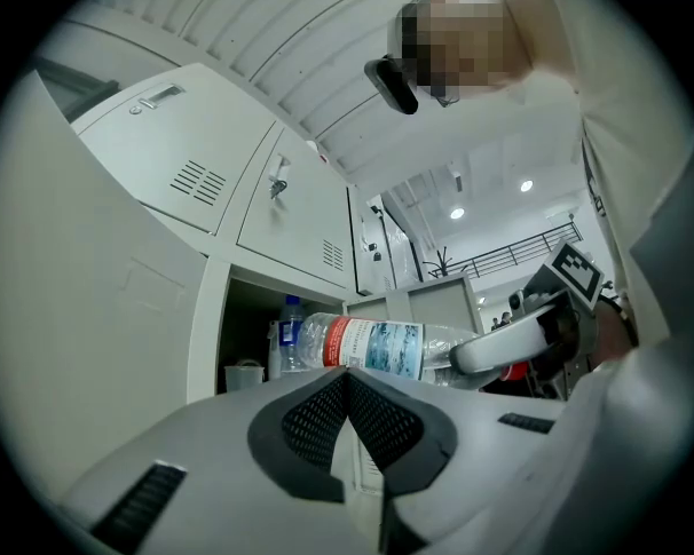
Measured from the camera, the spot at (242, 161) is 10.0 in away.
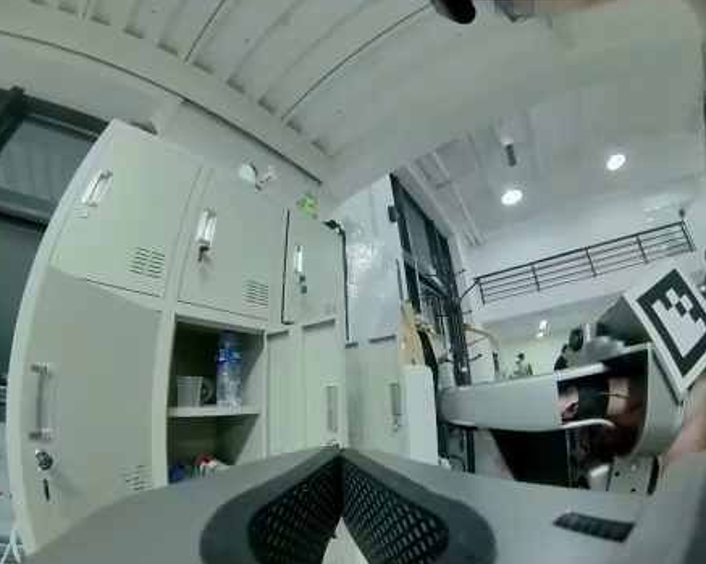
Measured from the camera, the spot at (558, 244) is 197.3 in away.
